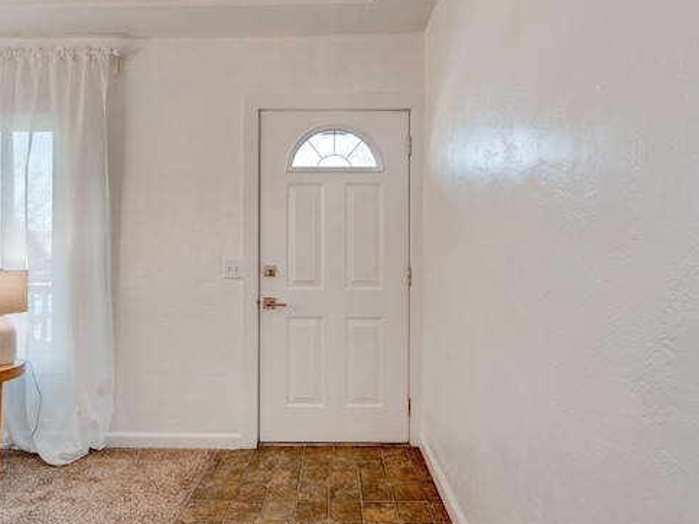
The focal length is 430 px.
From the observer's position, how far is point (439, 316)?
2.27m

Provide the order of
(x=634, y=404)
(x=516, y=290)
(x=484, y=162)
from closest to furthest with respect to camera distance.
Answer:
(x=634, y=404) < (x=516, y=290) < (x=484, y=162)

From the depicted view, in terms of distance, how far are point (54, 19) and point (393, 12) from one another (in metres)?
1.93

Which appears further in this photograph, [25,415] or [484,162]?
[25,415]

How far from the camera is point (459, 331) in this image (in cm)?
189

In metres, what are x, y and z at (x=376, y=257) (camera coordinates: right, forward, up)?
(0.16, 2.66, 0.03)

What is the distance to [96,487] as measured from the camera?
2101 millimetres

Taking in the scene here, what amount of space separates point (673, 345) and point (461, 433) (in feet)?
4.12

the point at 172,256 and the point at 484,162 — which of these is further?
the point at 172,256

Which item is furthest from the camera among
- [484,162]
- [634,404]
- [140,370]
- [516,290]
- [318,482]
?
[140,370]

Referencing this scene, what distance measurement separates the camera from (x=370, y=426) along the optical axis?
8.73 ft

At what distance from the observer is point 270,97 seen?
2.59m

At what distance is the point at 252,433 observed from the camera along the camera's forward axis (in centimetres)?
258

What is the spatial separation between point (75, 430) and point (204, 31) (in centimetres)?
248

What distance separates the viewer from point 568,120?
40.5 inches

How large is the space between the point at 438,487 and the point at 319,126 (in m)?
2.09

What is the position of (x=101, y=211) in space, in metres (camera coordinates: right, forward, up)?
(-1.48, 2.47, 0.30)

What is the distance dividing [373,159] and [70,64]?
191cm

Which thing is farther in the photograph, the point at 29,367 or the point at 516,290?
the point at 29,367

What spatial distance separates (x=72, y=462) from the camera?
2.33m

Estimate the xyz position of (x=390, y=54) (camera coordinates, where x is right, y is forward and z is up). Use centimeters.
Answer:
(24, 265, 127)

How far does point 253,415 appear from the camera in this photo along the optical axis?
2586 mm

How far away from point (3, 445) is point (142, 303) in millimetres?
1169
